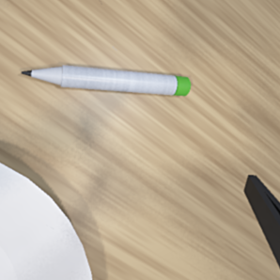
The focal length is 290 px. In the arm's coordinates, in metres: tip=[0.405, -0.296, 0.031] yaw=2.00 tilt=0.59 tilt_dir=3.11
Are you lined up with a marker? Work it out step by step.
Marker: at (113, 80)
Where the gripper would land: (79, 150)
Error right in the picture ≈ 0.019 m
Error up in the picture ≈ 0.045 m
Picture right, in the arm's axes = (cos(yaw), sin(yaw)) = (cos(2.00), sin(2.00)) = (-0.416, 0.909)
Picture up, in the arm's axes = (-sin(yaw), cos(yaw)) = (-0.909, -0.416)
Move = error right × picture right + error up × picture up = 0.019 × (-0.416, 0.909) + 0.045 × (-0.909, -0.416) = (-0.049, -0.001) m
Goal = tip + move = (0.405, -0.296) + (-0.049, -0.001) = (0.356, -0.297) m
Distance to move = √((-0.049)² + (-0.001)²) = 0.049 m
Lined up (within 0.02 m)? 0.049 ≥ 0.02, so no
